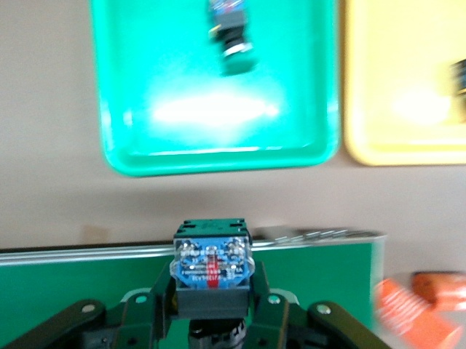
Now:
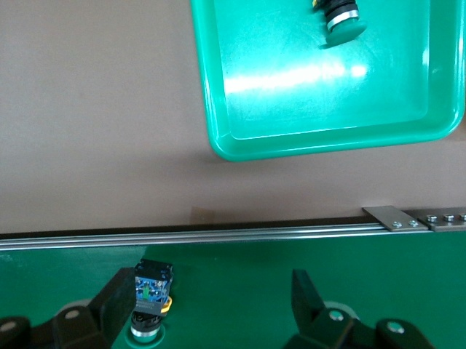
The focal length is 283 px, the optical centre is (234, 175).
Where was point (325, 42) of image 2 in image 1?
[223, 71]
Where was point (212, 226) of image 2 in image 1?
[105, 247]
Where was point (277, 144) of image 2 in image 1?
[174, 161]
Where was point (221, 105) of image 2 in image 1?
[118, 119]
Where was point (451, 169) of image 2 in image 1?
[332, 192]
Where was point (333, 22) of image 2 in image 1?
[227, 53]
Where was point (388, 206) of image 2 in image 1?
[280, 226]
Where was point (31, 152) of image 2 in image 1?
out of view
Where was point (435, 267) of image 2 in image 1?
[314, 281]
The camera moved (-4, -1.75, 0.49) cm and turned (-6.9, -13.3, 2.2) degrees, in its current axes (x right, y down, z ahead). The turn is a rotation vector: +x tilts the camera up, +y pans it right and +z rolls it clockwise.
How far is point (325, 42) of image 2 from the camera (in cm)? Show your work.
Match in image 1: (223, 71)
Lens distortion: small
Without the rotation = (223, 71) rotated by (6.9, 13.3, -2.2) degrees = (286, 27)
Disparity in x = 286 - 325 = -39 px
Pixels from centre = 286 - 234 = 52 px
Depth = (focal length × move right - pixels from centre × move ahead) / disparity = (283 × (-4) - 52 × 0.49) / (-39) = (-1132 - 25.48) / (-39) = -1157.48 / (-39) = 29.7 cm
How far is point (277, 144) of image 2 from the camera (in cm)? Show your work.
Match in image 1: (174, 161)
Lens distortion: small
Without the rotation = (174, 161) rotated by (6.9, 13.3, -2.2) degrees = (239, 128)
Disparity in x = 239 - 277 = -38 px
Pixels from centre = 239 - 234 = 5 px
Depth = (focal length × move right - pixels from centre × move ahead) / disparity = (283 × (-4) - 5 × 0.49) / (-38) = (-1132 - 2.45) / (-38) = -1134.45 / (-38) = 29.9 cm
